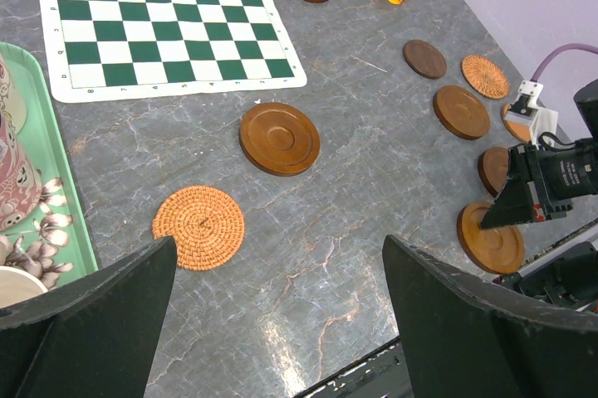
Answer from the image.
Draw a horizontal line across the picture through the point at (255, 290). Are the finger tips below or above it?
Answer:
In the picture, the finger tips are above the point at (255, 290).
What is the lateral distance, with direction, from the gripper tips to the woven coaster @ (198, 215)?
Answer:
9 cm left, more or less.
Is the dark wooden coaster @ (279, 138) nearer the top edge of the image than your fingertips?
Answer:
Yes.
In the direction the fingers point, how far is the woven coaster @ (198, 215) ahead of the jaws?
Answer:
16 cm more.
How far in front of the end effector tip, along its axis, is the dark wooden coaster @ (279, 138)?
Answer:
I'd say 29 cm.
